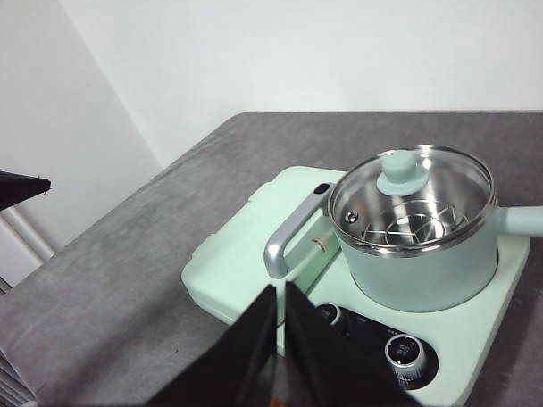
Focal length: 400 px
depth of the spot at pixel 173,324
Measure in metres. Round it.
around 0.58 m
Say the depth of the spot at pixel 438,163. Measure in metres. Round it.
around 0.41 m
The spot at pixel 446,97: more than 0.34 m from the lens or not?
yes
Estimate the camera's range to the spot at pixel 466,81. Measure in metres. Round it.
around 0.71 m
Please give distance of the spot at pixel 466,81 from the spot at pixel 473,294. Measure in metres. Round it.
around 0.48 m
